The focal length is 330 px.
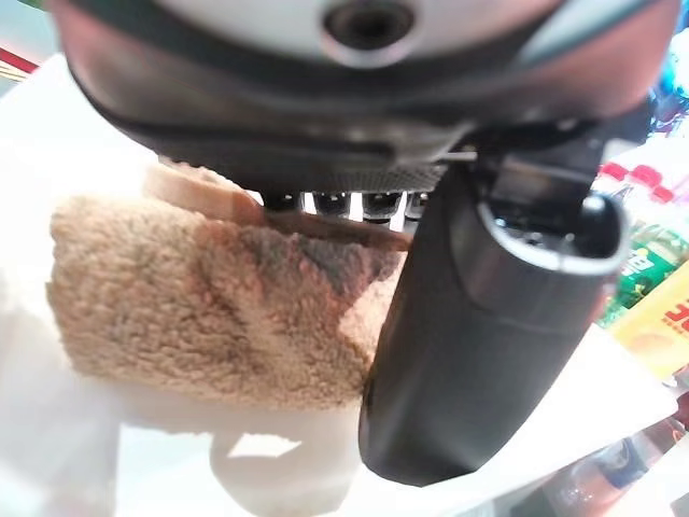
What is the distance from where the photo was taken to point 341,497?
0.12 metres

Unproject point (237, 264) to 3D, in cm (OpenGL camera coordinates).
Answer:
(-3.3, 0.2, -8.7)

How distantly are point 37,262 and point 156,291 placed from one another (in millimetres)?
102

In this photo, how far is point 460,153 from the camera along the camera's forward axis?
0.06 metres

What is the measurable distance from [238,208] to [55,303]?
0.181ft

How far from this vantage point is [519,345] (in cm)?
6.0

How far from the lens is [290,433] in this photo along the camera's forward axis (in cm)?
12.1

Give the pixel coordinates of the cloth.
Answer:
(204, 312)

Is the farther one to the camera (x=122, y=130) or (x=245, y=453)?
(x=245, y=453)

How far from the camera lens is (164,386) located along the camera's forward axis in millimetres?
103

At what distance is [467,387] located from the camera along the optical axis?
6.9 centimetres

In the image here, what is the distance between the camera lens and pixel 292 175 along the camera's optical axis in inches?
2.90

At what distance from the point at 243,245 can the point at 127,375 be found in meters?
0.06

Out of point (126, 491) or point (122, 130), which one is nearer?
point (122, 130)

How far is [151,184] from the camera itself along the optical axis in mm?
105

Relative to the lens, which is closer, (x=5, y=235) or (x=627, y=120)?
(x=627, y=120)

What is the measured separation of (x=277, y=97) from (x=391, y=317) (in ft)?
0.17

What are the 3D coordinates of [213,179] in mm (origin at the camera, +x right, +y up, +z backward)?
(-48, 31, -108)
